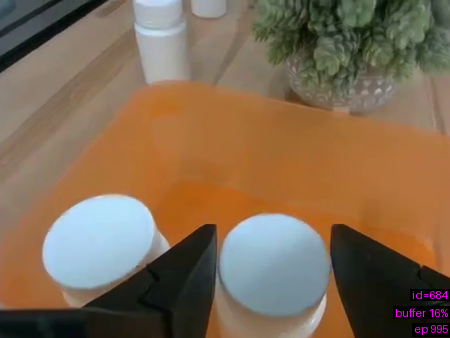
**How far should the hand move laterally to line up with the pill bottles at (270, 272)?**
Left by 0.4 cm.

